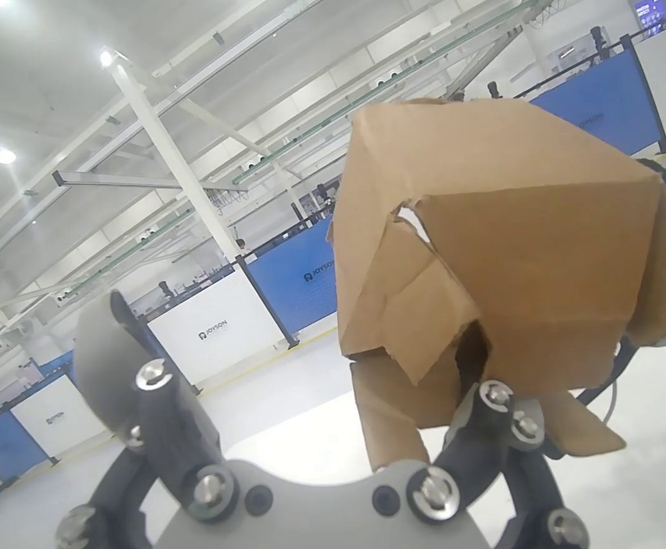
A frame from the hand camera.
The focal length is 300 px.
Say which is nearer to the lens: the spot at pixel <140, 67> or the spot at pixel <297, 84>.
A) the spot at pixel <297, 84>
B) the spot at pixel <140, 67>
B
Is the spot at pixel <170, 457> more in the foreground than the spot at pixel <553, 33>?
A) No
B) Yes
B
quick check: the spot at pixel <67, 533> or the spot at pixel <331, 176> closer to cam?
A) the spot at pixel <331, 176>
B) the spot at pixel <67, 533>
B
i need the depth for the spot at pixel <495, 444>
A) 0.03 m
B) 0.07 m
C) 0.05 m
D) 0.02 m
B
what's the real distance the spot at pixel <170, 457> to the spot at pixel <553, 33>
A) 4.86 m
B) 12.95 m
C) 7.93 m
C
